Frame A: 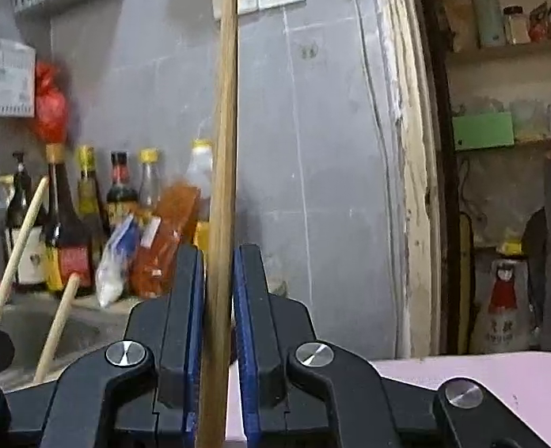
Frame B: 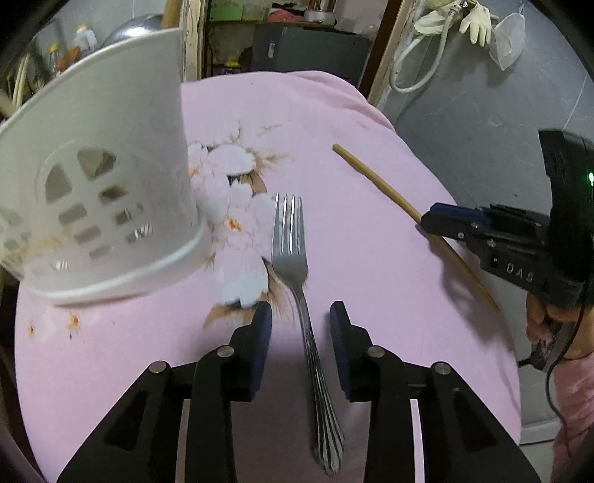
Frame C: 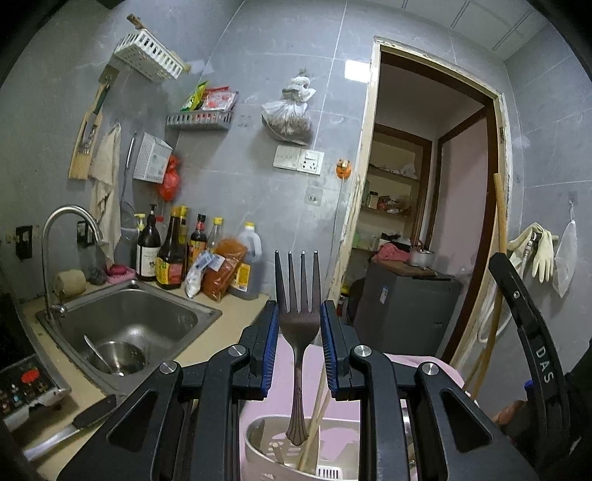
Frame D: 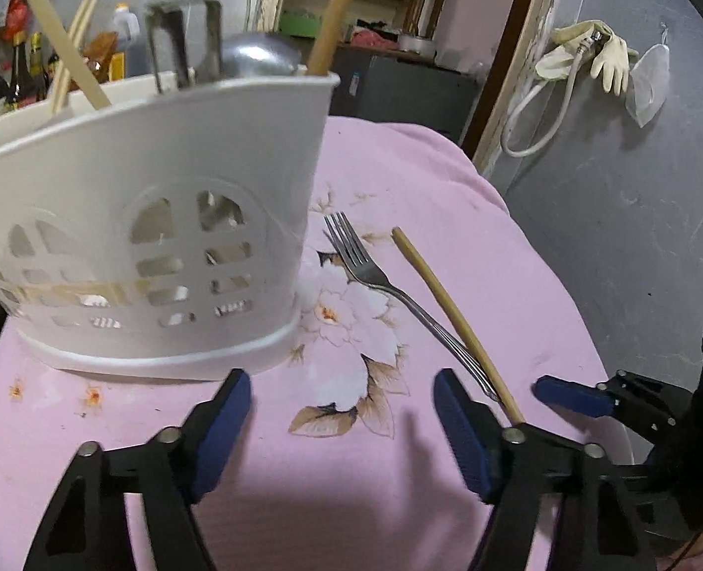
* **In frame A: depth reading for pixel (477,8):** 174.4 cm
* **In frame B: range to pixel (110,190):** 6.4 cm
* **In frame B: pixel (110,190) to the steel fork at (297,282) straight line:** 12.1 cm
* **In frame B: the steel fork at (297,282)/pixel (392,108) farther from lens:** pixel (392,108)
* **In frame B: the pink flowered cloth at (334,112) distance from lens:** 29.8 cm
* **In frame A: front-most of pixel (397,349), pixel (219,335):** pixel (219,335)
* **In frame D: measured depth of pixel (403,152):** 37.5 cm
